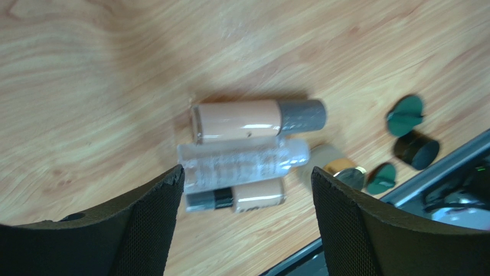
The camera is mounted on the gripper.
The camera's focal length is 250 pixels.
the dark lettered cap at pixel <303, 113>_width (mm): 28
